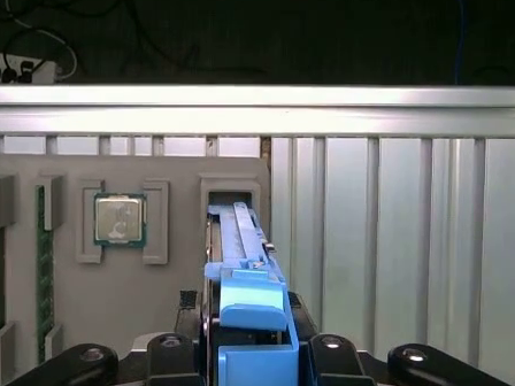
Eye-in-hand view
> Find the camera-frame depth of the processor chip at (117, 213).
31.8 centimeters
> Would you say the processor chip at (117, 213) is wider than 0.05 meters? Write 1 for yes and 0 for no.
0
